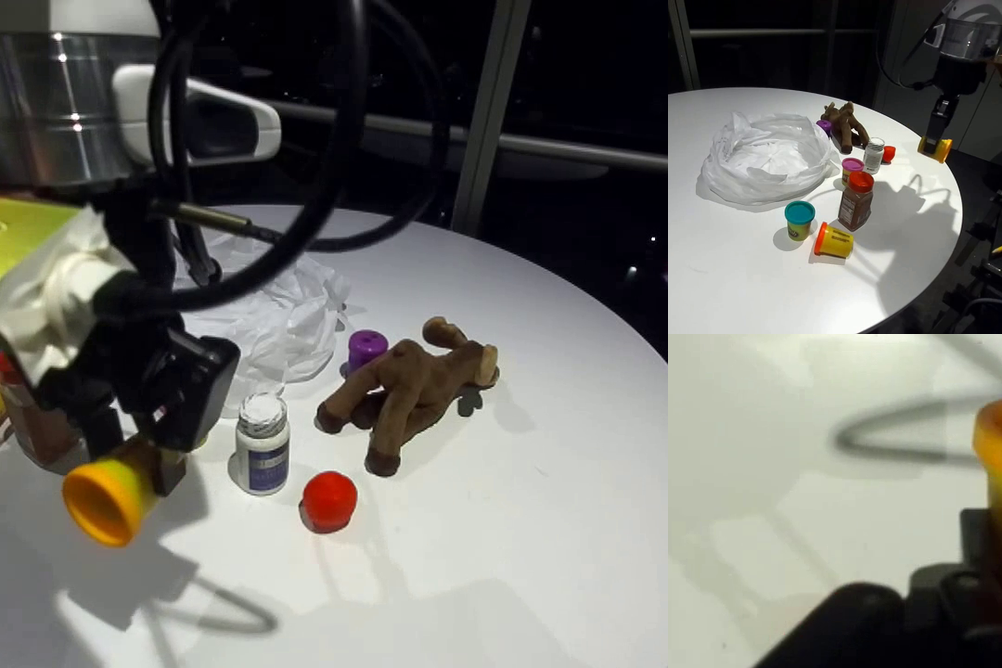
Camera distance of the spot at (691,551)? Roughly is fine. Reply in plain English.

The spot at (691,551) sits about 34 centimetres away.

Which one's further back, the spot at (716,540) or the spot at (805,663)? Reply in plain English.

The farther one is the spot at (716,540).

The spot at (733,578) vs the spot at (934,411), which is nearer the lens? Reply in plain English.

It's the spot at (934,411).

how far apart the spot at (934,411) and the spot at (805,663)
Roughly is fine. Reply in plain English.

Around 20 centimetres.

I need the actual distance from the spot at (691,551) to the spot at (899,345), not the on-screen one. Roughly is fine. Reply in plain English.

14 centimetres

